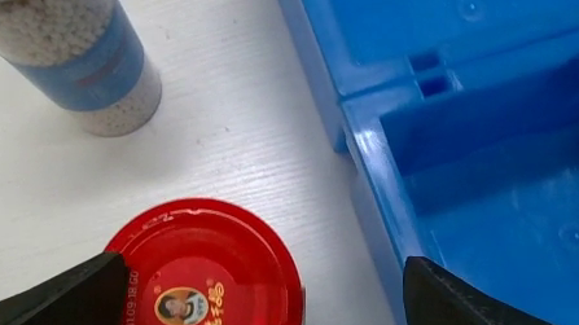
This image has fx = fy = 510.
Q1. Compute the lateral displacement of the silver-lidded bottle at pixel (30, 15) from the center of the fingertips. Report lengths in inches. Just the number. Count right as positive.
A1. -3.5

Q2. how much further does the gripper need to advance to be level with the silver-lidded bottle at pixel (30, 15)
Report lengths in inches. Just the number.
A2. 3.6

